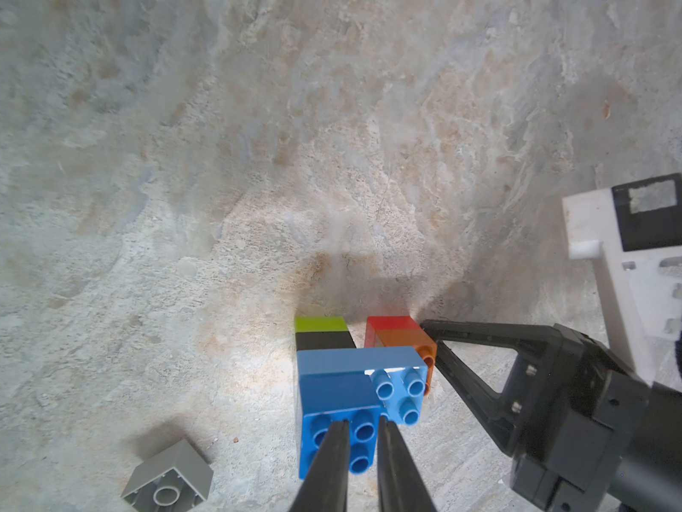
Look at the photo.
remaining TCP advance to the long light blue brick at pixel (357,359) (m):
0.043
